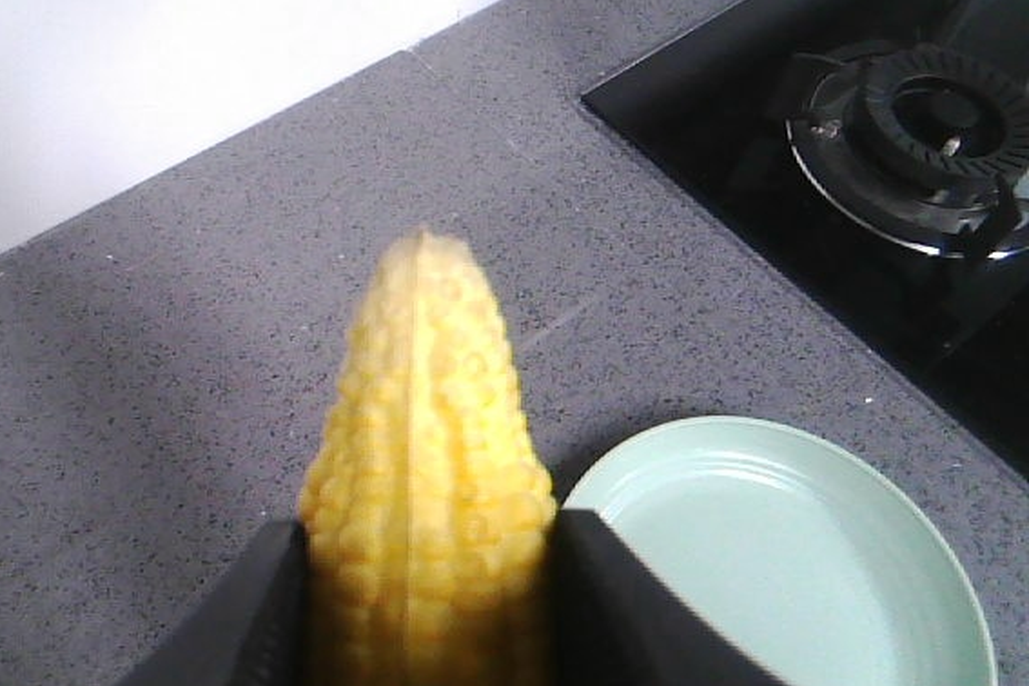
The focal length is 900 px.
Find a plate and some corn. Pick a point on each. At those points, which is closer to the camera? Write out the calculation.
Plate: pixel (777, 534), depth ≈ 43.4 cm
Corn: pixel (425, 505), depth ≈ 10.4 cm
Depths: 10.4 < 43.4
Closer: corn
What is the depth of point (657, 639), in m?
0.082
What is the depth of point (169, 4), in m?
0.463
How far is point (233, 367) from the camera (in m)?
0.476
